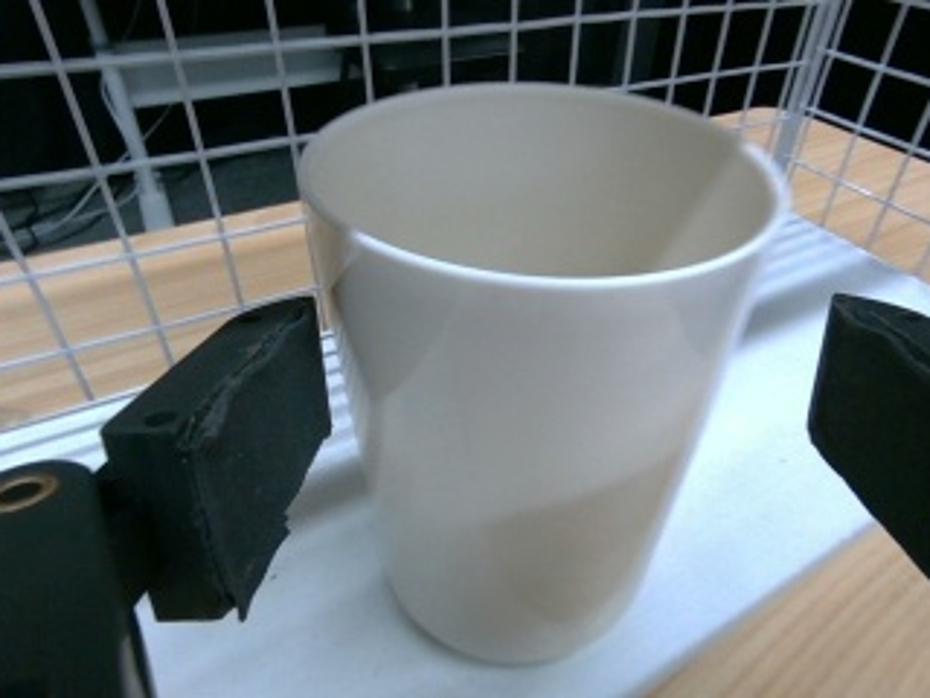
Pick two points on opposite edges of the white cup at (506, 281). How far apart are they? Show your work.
Real span ≈ 10.8 cm
Opposite edges: (390, 575), (583, 89)
Span in the image = √((583 - 390)² + (575 - 89)²) = 523 px
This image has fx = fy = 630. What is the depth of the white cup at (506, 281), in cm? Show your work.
Depth = focal length · real span / span in the image = 630 · 10.8 / 523 = 13.0 cm
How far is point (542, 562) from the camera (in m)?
0.110
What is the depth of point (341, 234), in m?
0.083
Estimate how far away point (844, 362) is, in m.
0.094
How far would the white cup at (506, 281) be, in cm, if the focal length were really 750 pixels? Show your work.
Depth = focal length · real span / span in the image = 750 · 10.8 / 523 = 15.5 cm
